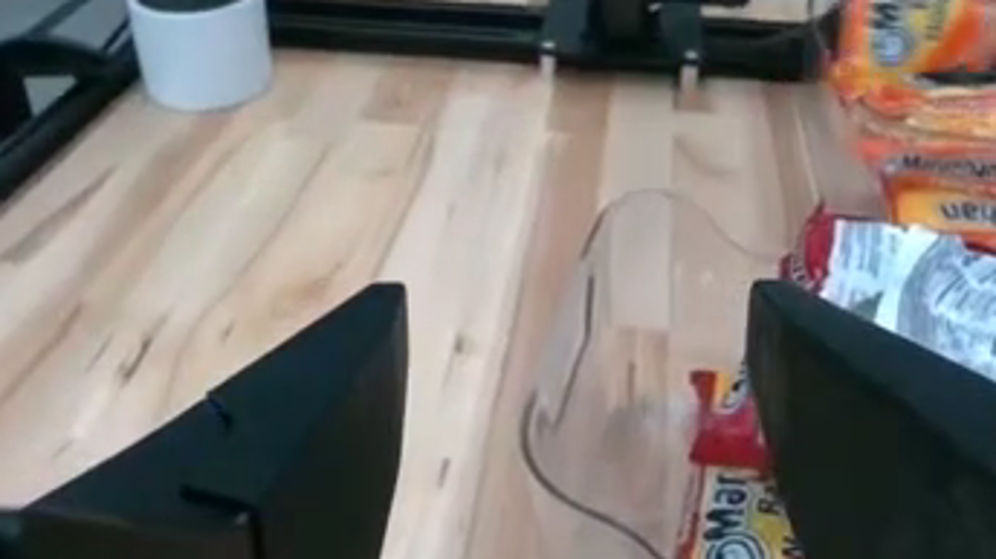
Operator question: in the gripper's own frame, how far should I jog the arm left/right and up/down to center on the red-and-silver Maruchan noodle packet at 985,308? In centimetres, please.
16.6 cm right, 10.7 cm down

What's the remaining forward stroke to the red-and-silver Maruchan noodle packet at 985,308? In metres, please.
0.199 m

